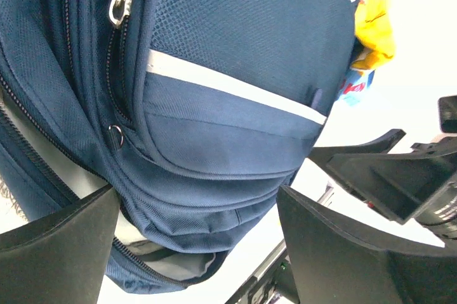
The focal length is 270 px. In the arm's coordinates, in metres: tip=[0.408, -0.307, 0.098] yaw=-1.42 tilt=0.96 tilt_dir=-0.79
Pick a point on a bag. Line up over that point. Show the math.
Bag: at (167, 104)
Going straight down, the gripper lands at: (179, 180)
Gap right in the image ≈ -0.008 m
Gap up in the image ≈ 0.046 m
Image right, in the arm's axes = (cos(yaw), sin(yaw)) = (cos(-1.42), sin(-1.42)) = (0.150, -0.989)
Image up, in the arm's axes = (-sin(yaw), cos(yaw)) = (0.989, 0.150)
Move = gap right × image right + gap up × image up = -0.008 × (0.150, -0.989) + 0.046 × (0.989, 0.150) = (0.044, 0.015) m
New position = tip + move = (0.408, -0.307) + (0.044, 0.015) = (0.452, -0.292) m
Length of the move = √(0.044² + 0.015²) = 0.046 m
Lined up already (within 0.02 m)? 0.046 ≥ 0.02, so no
